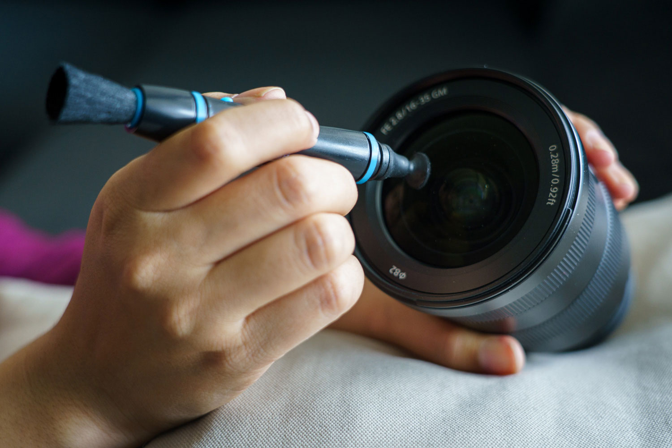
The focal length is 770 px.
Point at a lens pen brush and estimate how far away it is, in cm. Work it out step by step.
Pixel: (197, 108)
Endpoints: (49, 87), (428, 168)
Size in the image = sqrt((428 - 49)**2 + (168 - 87)**2) = 388 px
Actual size ~ 11.2 cm
Depth = focal length * actual size / size in the image = 770 * 11.2 / 388 = 22.2 cm
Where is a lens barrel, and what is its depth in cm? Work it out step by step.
Pixel: (494, 213)
Endpoints: (396, 95), (597, 340)
Size in the image = sqrt((597 - 396)**2 + (340 - 95)**2) = 317 px
Actual size ~ 12.2 cm
Depth = focal length * actual size / size in the image = 770 * 12.2 / 317 = 29.6 cm
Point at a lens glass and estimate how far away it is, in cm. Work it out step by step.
Pixel: (463, 190)
Endpoints: (412, 257), (515, 126)
Size in the image = sqrt((515 - 412)**2 + (257 - 126)**2) = 167 px
Actual size ~ 6.5 cm
Depth = focal length * actual size / size in the image = 770 * 6.5 / 167 = 30.0 cm
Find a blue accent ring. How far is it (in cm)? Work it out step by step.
Pixel: (373, 158)
Endpoints: (367, 180), (375, 137)
Size in the image = sqrt((375 - 367)**2 + (180 - 137)**2) = 44 px
Actual size ~ 1.5 cm
Depth = focal length * actual size / size in the image = 770 * 1.5 / 44 = 26.2 cm
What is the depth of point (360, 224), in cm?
31.0
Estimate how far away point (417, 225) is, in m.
0.306
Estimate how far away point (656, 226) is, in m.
0.412
